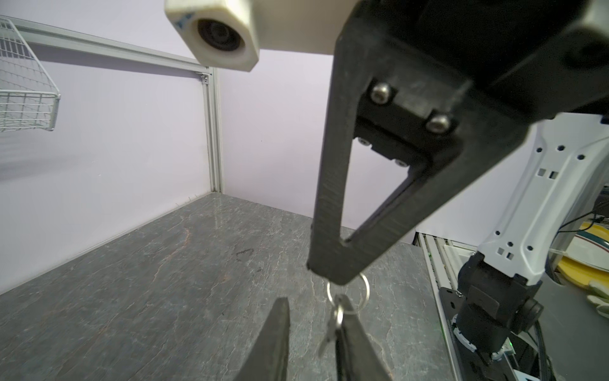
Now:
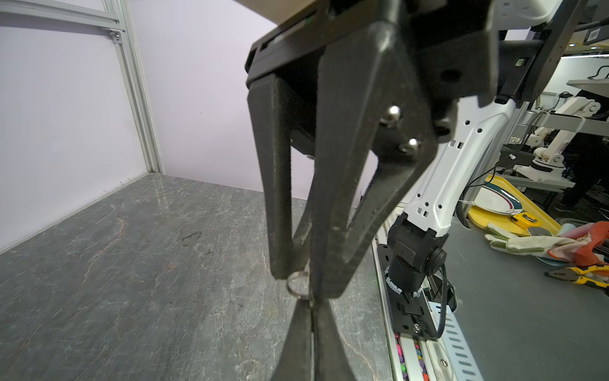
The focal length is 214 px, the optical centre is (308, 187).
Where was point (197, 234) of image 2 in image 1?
[250, 251]
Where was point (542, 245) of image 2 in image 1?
out of view
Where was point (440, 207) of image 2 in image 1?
[530, 248]
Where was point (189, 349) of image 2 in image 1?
[237, 366]
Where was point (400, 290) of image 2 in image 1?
[473, 347]
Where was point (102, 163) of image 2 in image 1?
[179, 179]
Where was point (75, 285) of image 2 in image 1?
[146, 282]
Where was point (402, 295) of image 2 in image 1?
[477, 354]
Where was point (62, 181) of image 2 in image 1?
[148, 192]
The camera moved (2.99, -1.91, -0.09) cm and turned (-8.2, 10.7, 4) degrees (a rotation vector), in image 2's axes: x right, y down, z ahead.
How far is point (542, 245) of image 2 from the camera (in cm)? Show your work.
In image 1: out of view, so can't triangulate
Depth ≈ 53.6 cm
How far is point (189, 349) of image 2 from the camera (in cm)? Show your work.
In image 1: (237, 366)
Lens distortion: small, but non-square pixels can throw off triangulation
Depth ≈ 30.1 cm
